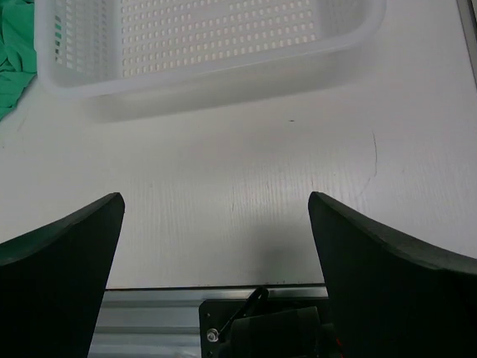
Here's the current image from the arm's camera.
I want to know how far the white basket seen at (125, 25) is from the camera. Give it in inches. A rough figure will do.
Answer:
18 in.
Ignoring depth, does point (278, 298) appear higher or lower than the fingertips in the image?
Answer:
Lower.
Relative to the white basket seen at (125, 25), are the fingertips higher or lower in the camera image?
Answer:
Lower.
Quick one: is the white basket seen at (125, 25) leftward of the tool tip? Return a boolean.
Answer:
True
